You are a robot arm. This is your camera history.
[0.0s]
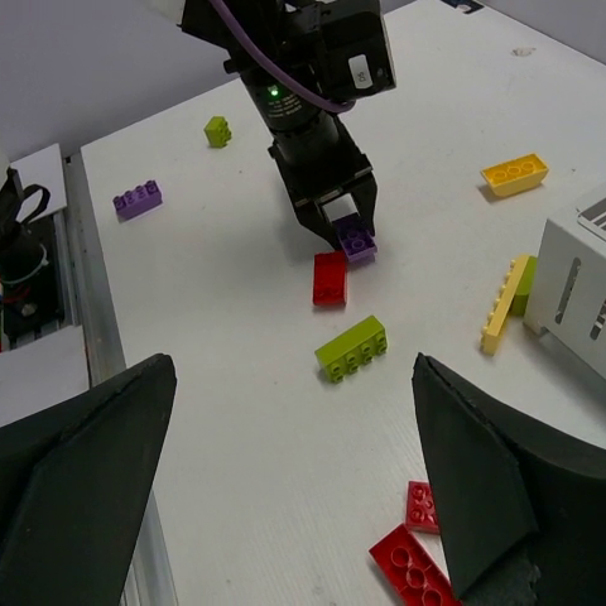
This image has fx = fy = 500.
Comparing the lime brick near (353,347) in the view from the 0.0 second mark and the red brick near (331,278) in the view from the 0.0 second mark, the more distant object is the red brick.
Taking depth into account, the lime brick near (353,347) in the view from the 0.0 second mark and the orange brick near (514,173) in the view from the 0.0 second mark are 27.9 centimetres apart.
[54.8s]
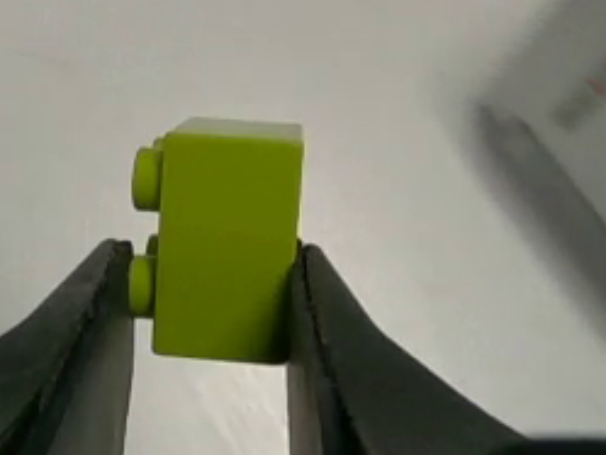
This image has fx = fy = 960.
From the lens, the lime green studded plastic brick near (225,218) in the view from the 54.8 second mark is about 13.9 centimetres away.
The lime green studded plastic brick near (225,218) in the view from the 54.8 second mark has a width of 2.1 centimetres.
